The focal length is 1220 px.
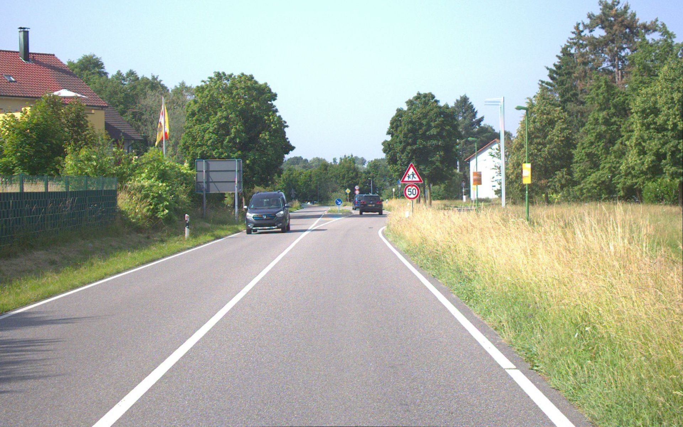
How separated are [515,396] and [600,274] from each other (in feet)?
8.99

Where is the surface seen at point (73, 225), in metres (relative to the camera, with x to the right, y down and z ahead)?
(-7.24, 0.44, 33.19)

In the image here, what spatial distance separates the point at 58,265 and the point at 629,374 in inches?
778

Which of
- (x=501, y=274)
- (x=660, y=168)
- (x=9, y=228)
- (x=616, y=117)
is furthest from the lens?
(x=616, y=117)

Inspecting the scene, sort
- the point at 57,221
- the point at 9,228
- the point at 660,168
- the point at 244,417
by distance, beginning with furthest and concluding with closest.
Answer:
the point at 660,168 > the point at 57,221 > the point at 9,228 > the point at 244,417

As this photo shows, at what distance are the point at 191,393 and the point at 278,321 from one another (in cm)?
528

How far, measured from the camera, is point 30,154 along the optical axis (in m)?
53.1

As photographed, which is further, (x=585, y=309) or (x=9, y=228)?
(x=9, y=228)

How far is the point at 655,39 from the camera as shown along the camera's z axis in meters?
79.7

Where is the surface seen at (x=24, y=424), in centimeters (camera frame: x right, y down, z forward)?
(-216, 146, 835)

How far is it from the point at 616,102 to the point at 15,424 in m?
74.2

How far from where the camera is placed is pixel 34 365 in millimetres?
11375

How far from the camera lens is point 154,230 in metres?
43.9

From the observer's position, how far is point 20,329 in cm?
1494

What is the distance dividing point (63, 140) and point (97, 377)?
44.7 metres

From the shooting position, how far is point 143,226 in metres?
42.7

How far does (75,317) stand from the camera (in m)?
16.3

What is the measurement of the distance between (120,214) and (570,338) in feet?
103

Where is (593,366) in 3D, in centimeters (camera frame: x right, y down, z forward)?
(206, 127, 988)

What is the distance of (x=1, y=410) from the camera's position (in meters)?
8.99

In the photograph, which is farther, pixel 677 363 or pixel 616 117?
pixel 616 117

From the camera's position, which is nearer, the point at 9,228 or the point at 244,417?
the point at 244,417

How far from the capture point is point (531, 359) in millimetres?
11564
